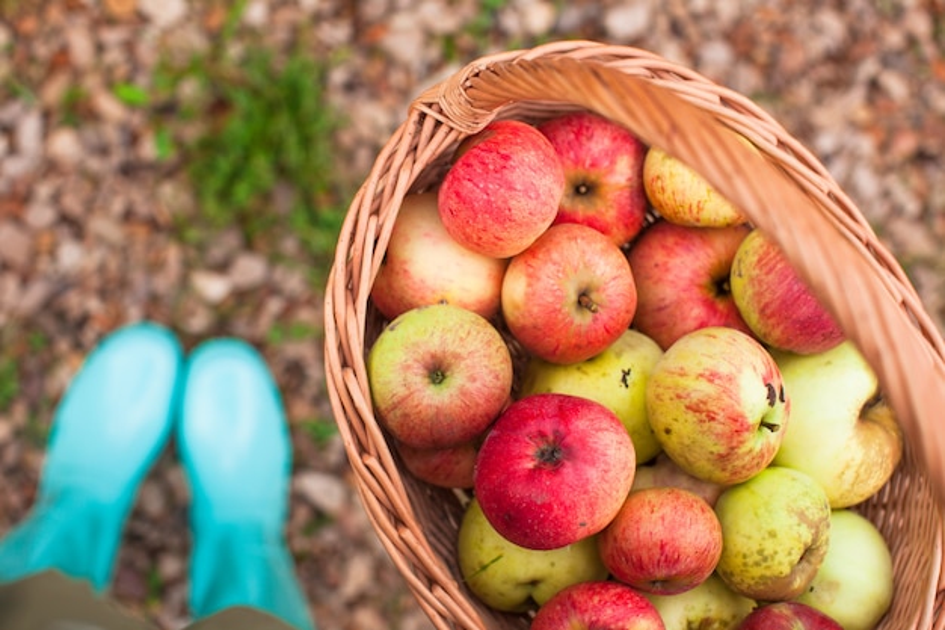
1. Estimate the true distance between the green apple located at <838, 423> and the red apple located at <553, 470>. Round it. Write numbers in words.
Fifteen centimetres.
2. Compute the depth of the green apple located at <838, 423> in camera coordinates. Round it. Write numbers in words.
Sixty centimetres.
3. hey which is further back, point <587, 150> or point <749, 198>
Point <587, 150>.
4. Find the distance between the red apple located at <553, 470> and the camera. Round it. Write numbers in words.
Fifty-four centimetres.
